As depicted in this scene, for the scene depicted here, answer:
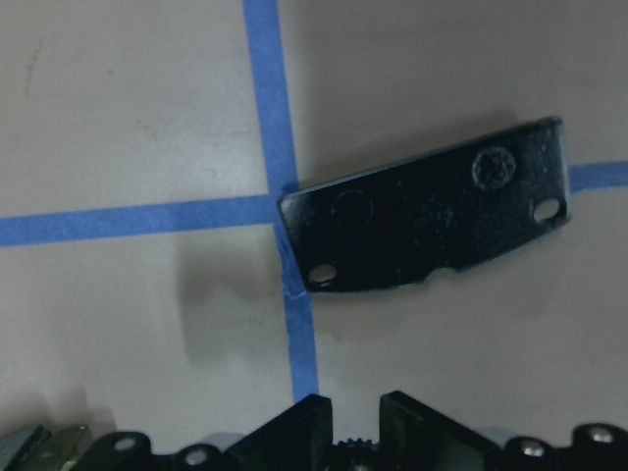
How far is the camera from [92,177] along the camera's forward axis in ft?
0.478

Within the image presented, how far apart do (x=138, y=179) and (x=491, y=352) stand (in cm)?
14.1

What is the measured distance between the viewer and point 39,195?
147 mm

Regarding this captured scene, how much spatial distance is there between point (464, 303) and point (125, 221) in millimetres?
122

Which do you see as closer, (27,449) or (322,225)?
(322,225)

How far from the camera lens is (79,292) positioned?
0.158 meters

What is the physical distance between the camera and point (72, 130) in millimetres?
141

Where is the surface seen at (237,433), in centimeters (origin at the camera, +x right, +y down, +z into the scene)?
(-2.1, 5.2, 12.0)

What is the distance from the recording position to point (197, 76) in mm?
137

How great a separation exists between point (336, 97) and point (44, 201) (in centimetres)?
10.0

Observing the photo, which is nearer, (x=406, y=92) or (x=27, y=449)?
(x=406, y=92)

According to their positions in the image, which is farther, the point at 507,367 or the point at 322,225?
the point at 507,367

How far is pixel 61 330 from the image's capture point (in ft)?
0.532

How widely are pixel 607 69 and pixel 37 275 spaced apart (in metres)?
0.198

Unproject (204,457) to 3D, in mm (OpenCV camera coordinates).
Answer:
(-26, 51, 106)

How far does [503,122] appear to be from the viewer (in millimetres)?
145

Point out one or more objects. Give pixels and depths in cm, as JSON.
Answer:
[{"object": "flat black plate", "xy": [432, 212], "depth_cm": 14.3}]

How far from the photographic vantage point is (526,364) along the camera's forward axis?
175 millimetres
